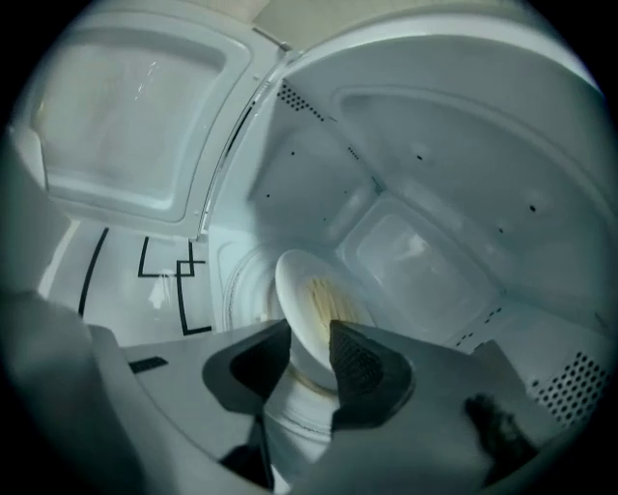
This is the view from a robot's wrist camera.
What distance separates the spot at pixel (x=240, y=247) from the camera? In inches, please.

6.9 inches

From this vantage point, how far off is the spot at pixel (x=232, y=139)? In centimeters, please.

11.7 centimeters

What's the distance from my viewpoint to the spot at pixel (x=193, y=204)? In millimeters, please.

140 millimeters

